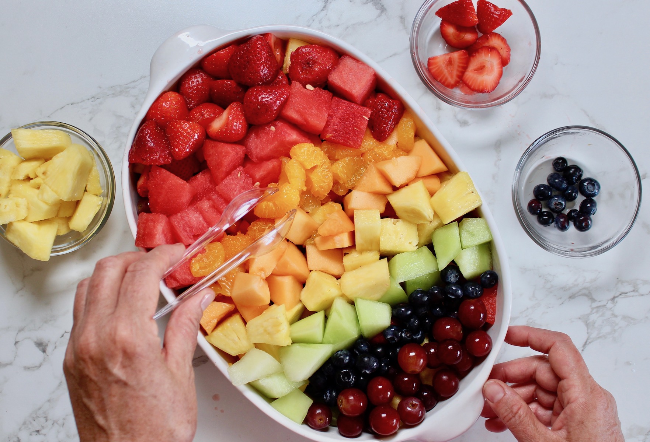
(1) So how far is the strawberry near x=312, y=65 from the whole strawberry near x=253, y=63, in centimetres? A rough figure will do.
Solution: Around 5cm
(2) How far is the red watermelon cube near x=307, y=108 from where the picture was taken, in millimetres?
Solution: Around 488mm
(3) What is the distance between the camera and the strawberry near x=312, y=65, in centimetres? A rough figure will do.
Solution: Around 49cm
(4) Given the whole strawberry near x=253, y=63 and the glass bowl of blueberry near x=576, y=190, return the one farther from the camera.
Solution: The glass bowl of blueberry
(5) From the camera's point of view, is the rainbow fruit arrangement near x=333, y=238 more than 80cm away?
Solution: No
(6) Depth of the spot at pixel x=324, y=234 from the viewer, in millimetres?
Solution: Around 490mm
